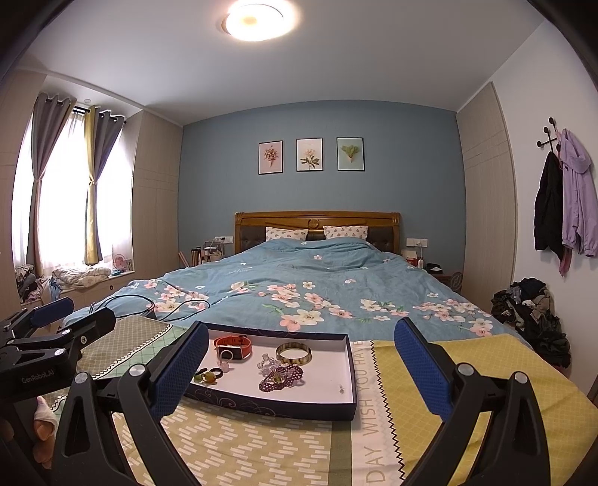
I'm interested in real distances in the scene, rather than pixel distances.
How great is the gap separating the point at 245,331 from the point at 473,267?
2494 millimetres

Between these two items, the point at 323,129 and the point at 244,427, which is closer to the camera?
the point at 244,427

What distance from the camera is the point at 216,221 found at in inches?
105.43

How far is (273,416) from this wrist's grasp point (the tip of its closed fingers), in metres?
0.19

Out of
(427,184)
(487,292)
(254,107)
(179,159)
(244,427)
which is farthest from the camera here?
(179,159)

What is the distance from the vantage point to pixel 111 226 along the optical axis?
1.98 meters

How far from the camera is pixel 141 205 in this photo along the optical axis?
2.10 meters

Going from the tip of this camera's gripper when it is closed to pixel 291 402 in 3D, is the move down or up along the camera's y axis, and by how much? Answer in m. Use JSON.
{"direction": "down", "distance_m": 0.127}

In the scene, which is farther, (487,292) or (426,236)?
(426,236)

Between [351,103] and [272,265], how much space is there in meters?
2.15

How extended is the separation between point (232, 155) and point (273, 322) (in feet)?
8.21

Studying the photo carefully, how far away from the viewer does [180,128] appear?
2.54 metres

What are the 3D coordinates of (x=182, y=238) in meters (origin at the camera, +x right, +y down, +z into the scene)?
(-1.582, -0.278, 2.811)

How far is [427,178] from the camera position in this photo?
2149mm

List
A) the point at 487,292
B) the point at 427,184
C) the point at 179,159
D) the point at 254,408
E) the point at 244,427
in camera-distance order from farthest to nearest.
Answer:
the point at 179,159, the point at 427,184, the point at 487,292, the point at 254,408, the point at 244,427

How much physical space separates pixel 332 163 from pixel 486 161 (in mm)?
1675

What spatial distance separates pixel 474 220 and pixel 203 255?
3.07 meters

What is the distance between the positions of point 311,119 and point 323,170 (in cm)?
65.4

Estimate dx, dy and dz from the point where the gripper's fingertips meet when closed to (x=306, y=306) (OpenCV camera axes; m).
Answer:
(0.020, 0.124, 0.641)

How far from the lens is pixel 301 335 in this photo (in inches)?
16.04

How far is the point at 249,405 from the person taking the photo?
23.2 cm

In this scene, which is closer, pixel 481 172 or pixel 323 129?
pixel 481 172

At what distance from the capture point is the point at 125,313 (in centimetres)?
69.3

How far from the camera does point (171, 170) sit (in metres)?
2.54

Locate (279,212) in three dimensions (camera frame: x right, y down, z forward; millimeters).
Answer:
(-221, -504, 2461)

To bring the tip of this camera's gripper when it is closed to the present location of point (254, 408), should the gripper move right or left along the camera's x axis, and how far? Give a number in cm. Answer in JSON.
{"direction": "left", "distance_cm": 5.7}

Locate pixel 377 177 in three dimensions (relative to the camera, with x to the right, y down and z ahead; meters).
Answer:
(0.829, -0.876, 2.262)
